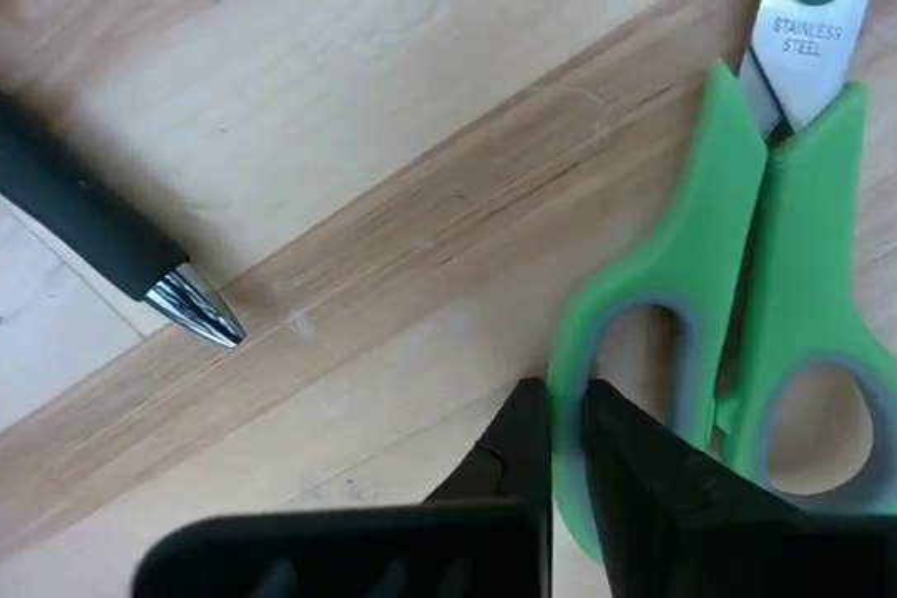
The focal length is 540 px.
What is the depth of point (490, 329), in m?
0.104
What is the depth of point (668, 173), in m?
0.093
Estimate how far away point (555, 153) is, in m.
0.091
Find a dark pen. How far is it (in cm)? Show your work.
Position in the image: (85, 210)
Edge pixels: (78, 256), (124, 199)
Size in pixels = √((124 - 78)² + (256 - 199)²) = 73 px
Real size ≈ 1.1 cm
Distance = focal length × real size / size in pixels = 540 × 1.1 / 73 = 8.1 cm
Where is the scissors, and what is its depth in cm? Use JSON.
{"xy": [766, 316], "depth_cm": 9.7}
